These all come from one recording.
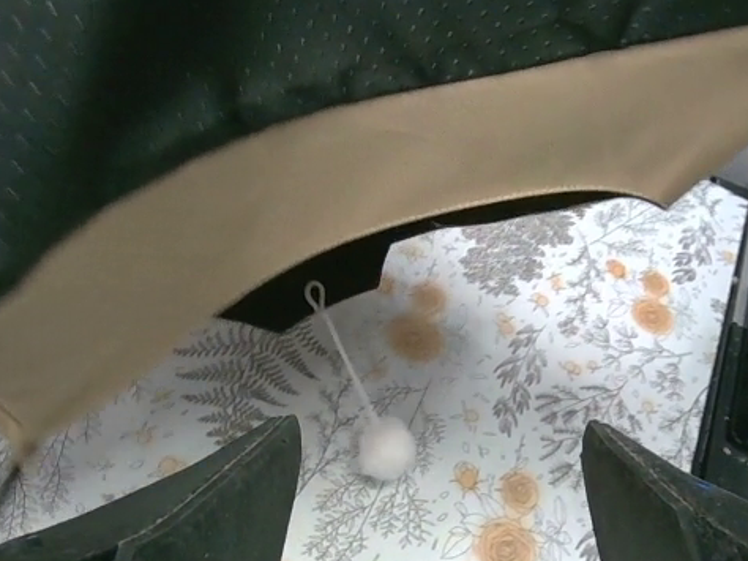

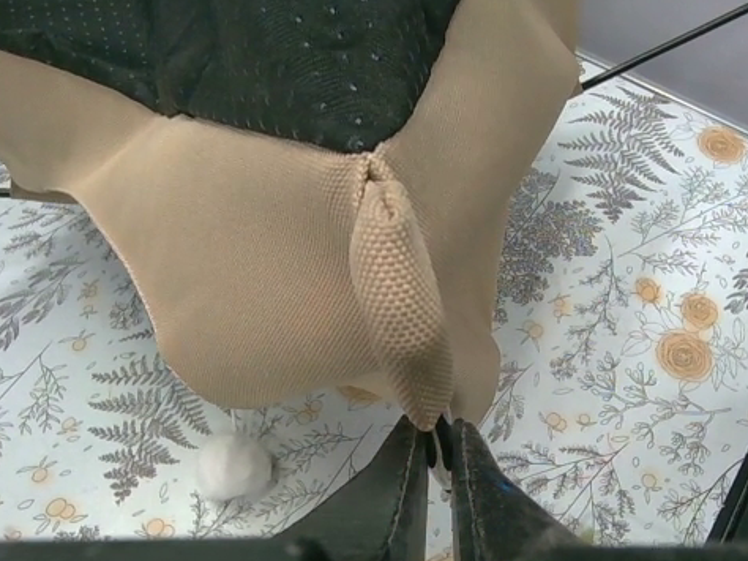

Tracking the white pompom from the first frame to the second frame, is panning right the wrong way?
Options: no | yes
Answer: yes
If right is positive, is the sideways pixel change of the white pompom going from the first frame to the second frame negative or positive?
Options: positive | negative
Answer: negative
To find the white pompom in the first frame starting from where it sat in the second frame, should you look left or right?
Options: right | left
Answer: right
